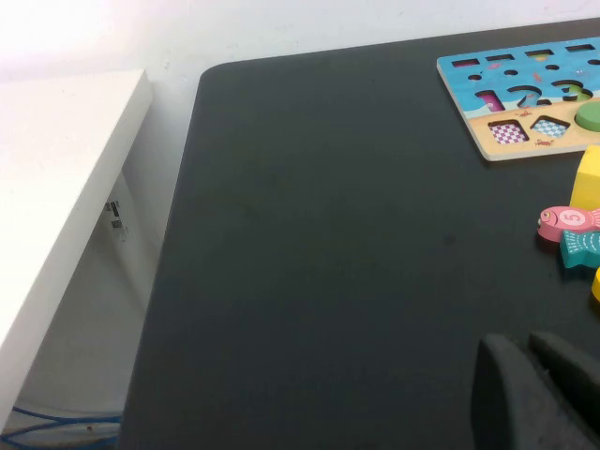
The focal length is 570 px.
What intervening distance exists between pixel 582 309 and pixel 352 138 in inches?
9.77

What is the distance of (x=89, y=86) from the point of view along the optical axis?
64.0 cm

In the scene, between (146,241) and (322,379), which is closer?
(322,379)

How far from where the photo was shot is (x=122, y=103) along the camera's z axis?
0.599 metres

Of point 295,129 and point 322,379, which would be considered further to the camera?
point 295,129

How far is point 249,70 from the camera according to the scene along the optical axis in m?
0.647

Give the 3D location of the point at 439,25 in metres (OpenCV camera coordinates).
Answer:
(0.157, -0.234, 0.656)

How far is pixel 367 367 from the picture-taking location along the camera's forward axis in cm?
32.2

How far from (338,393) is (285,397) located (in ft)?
0.096

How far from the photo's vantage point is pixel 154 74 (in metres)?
0.686

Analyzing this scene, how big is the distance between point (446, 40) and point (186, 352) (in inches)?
18.82

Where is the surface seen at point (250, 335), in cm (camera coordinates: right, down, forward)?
(-3.1, 6.4, 34.9)

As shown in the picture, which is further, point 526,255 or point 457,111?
point 457,111

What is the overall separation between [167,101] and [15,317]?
402mm

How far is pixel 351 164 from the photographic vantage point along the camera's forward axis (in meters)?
0.479

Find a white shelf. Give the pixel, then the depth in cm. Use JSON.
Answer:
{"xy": [57, 169], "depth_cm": 50.8}

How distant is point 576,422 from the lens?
82 mm

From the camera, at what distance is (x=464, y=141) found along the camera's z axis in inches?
19.22
